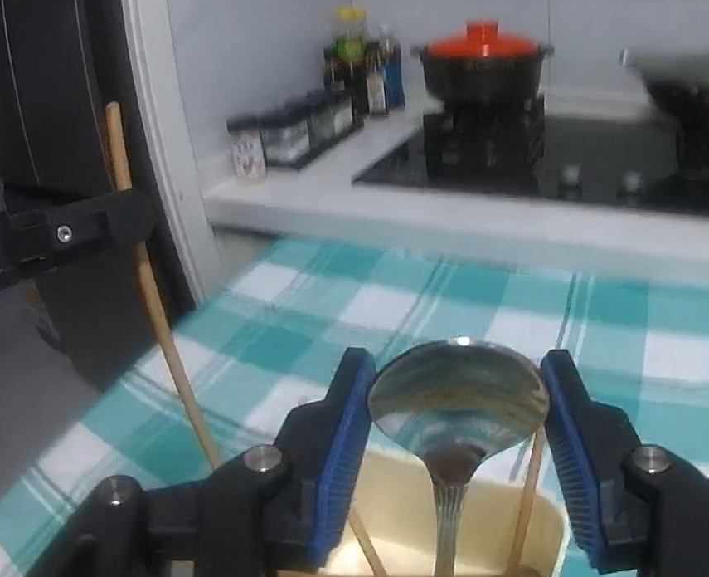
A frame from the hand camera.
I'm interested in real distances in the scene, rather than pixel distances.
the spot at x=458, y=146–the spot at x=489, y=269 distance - 11.0in
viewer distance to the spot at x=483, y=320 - 21.8in
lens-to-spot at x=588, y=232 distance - 22.4in
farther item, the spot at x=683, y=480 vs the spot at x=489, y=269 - the spot at x=489, y=269
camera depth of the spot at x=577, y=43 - 35.9in
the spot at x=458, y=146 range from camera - 31.9in
